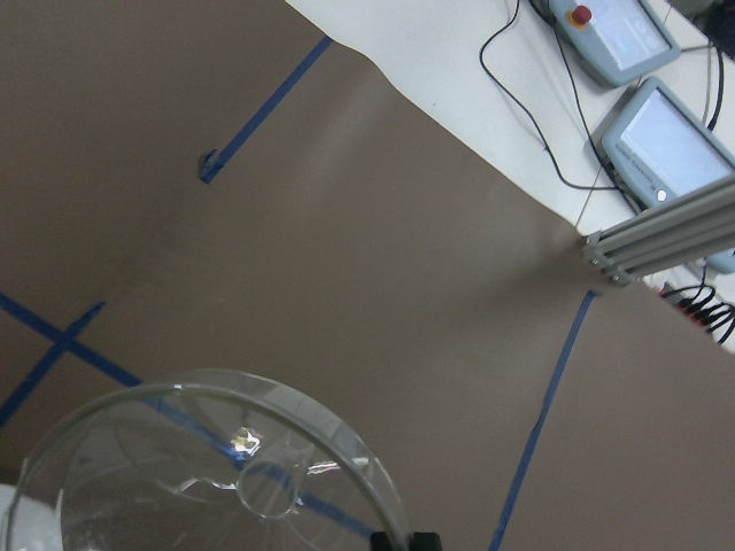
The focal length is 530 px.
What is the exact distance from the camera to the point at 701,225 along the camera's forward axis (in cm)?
48.9

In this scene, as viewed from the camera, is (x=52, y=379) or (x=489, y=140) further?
(x=489, y=140)

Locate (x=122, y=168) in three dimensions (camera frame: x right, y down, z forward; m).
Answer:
(-0.206, -0.093, 0.447)

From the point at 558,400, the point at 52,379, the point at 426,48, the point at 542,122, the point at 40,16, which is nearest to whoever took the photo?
the point at 52,379

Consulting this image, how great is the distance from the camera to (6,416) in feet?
1.218

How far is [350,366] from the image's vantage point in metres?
0.472

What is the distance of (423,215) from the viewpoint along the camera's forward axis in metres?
0.543

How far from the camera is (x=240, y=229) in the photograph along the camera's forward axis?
47.0cm

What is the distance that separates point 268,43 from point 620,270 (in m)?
0.445

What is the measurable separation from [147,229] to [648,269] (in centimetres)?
49.4

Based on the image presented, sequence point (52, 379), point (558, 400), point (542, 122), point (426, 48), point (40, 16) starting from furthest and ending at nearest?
point (542, 122), point (426, 48), point (558, 400), point (40, 16), point (52, 379)

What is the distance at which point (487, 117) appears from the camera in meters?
0.740

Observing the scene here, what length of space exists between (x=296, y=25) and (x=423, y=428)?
419 mm

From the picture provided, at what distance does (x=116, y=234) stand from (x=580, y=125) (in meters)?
0.674

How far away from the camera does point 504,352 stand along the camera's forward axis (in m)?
0.536

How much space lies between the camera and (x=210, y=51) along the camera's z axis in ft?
1.658

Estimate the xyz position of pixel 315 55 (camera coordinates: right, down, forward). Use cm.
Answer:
(-5.4, -22.8, 54.4)

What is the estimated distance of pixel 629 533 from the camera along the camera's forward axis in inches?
21.05

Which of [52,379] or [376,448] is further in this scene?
[376,448]

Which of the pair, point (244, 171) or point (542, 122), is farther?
point (542, 122)

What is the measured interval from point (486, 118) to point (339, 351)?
0.434 meters

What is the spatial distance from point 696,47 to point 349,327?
2.969 ft

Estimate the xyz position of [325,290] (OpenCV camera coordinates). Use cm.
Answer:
(-3.8, 1.1, 48.3)
